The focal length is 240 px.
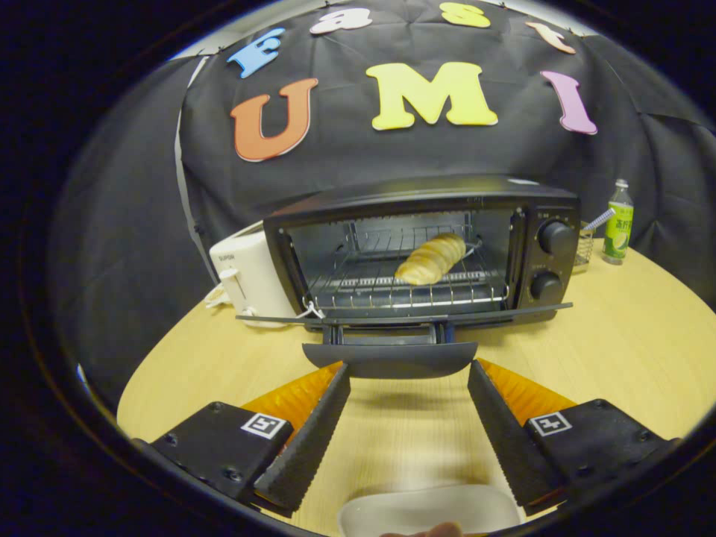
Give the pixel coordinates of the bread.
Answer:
(432,258)

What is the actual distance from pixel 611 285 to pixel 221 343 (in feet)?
2.225

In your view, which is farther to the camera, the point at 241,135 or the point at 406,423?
the point at 241,135

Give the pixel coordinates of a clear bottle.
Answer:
[618, 224]

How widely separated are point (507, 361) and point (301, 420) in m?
0.226

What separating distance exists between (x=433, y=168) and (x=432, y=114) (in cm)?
18.4

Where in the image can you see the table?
[641,335]

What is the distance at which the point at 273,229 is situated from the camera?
248 mm

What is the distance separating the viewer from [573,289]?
0.891 ft

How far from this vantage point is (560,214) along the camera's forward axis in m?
0.160

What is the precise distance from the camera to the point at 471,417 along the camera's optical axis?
0.163 meters

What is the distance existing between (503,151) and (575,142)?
0.270 meters

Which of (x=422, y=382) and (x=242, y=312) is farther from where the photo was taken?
(x=242, y=312)

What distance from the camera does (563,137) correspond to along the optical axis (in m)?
0.400

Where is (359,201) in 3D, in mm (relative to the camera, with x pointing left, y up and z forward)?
(1, 69, 215)

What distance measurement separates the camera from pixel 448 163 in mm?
520

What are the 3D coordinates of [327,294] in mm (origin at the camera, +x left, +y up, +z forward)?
(42, -40, 326)

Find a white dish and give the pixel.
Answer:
(429,511)

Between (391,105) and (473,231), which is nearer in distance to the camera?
(473,231)

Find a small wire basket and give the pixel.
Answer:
[583, 250]

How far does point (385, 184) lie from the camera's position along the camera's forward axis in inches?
12.91

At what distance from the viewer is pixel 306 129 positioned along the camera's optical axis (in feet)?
1.833

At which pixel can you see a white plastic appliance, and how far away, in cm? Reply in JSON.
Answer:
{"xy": [247, 277], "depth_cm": 31.2}
